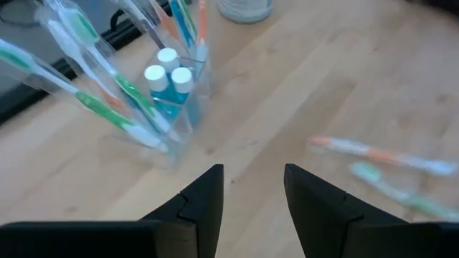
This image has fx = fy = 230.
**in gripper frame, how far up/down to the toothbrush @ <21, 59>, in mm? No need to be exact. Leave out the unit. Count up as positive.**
47

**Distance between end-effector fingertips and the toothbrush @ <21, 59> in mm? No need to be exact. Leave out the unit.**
188

